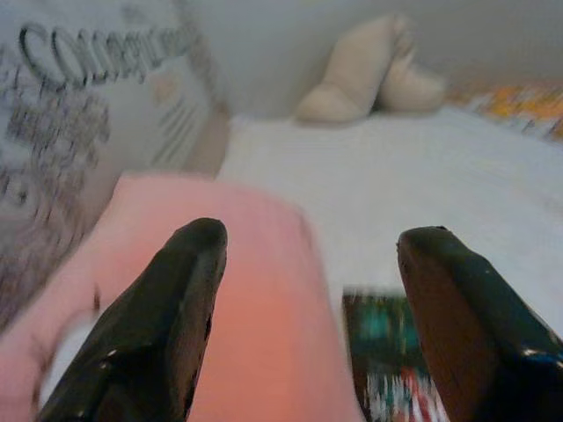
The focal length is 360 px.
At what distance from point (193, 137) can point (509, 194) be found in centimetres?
65.9

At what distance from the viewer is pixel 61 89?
14.86 inches

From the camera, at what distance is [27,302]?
275mm

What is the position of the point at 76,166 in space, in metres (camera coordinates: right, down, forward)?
(-0.215, -0.046, 0.372)

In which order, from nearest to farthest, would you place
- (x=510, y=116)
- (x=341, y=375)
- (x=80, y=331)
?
(x=80, y=331) < (x=341, y=375) < (x=510, y=116)

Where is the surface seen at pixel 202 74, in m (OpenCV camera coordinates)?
(-0.243, -0.404, 1.067)

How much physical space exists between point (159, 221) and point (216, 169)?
552 millimetres

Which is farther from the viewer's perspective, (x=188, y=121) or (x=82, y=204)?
(x=188, y=121)

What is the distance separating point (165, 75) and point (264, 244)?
1.823 feet

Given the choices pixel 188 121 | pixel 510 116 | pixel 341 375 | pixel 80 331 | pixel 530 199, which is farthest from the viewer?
pixel 510 116

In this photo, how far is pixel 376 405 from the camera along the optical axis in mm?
308

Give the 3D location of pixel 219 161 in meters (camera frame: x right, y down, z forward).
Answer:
(-0.163, -0.123, 0.900)

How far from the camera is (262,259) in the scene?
29.6cm

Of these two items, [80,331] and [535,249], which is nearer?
[80,331]

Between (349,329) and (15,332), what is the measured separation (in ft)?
0.95

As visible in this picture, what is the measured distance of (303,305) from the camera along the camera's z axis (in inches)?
10.90

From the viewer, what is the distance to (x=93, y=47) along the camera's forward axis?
47.0 cm

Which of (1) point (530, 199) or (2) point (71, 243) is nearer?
(2) point (71, 243)

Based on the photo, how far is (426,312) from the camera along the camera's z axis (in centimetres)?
8.6

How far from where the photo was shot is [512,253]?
1.622 ft

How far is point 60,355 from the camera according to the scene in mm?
195

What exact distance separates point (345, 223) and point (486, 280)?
528 mm

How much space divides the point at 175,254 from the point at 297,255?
0.871 feet
